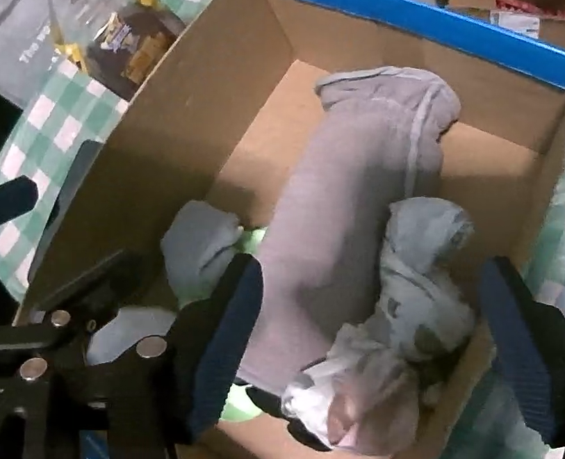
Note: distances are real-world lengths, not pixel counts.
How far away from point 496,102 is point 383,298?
137 millimetres

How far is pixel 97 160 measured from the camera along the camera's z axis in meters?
0.240

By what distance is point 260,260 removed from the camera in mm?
246

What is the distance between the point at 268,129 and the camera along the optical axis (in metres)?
0.334

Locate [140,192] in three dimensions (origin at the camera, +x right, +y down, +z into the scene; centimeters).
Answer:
(-9.7, -2.2, 28.0)

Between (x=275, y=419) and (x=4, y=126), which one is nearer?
(x=275, y=419)

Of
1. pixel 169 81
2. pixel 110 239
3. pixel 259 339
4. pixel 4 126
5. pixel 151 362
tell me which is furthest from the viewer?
pixel 4 126

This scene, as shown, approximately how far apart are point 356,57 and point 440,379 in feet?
0.710

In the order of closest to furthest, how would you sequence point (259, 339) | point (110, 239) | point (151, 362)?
point (151, 362) < point (259, 339) < point (110, 239)

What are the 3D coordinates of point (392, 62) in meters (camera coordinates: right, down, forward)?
(0.070, -0.108, 0.257)

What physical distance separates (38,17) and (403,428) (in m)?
0.561

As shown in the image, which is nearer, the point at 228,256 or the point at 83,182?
the point at 83,182

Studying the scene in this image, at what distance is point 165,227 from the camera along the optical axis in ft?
1.039

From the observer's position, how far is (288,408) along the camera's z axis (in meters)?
0.211

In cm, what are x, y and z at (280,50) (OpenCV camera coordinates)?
(-0.5, -14.1, 32.0)

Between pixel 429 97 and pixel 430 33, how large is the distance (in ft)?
0.148

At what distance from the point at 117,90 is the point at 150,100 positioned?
6.4 centimetres

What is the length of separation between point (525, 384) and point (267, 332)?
0.554ft

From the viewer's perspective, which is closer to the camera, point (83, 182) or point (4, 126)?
point (83, 182)

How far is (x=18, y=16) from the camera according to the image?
41.0 cm

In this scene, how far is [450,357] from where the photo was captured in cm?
20.5

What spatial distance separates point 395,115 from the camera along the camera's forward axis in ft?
0.791

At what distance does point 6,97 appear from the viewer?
482 millimetres
